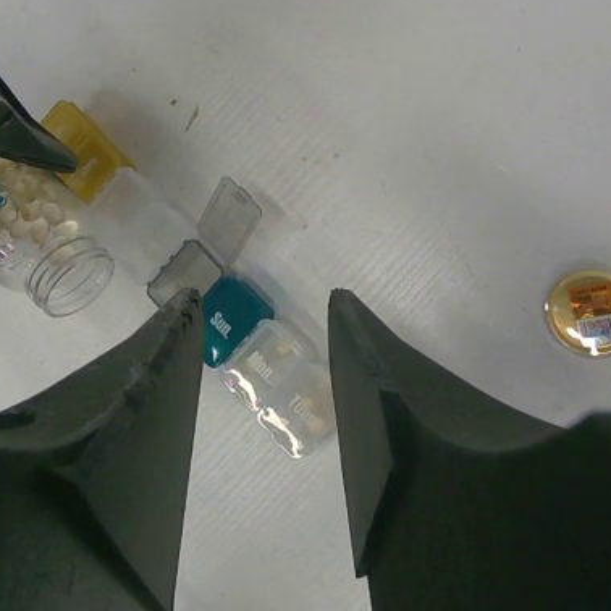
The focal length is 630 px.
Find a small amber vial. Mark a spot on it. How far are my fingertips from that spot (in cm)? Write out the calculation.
Where the fingertips would meet: pixel (266, 302), depth ≈ 14.9 cm
Small amber vial: pixel (595, 311), depth ≈ 26.2 cm
Ahead = object depth - fingertip depth = 26.2 - 14.9 = 11.3 cm
Right of the fingertips ≈ 13.7 cm
Down from the fingertips ≈ 1.7 cm
Distance = √(ahead² + right² + down²) = √(11.3² + 13.7² + 1.7²) = 17.8 cm
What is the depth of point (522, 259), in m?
0.287
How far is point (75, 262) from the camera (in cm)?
25.2
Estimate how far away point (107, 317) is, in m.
0.353
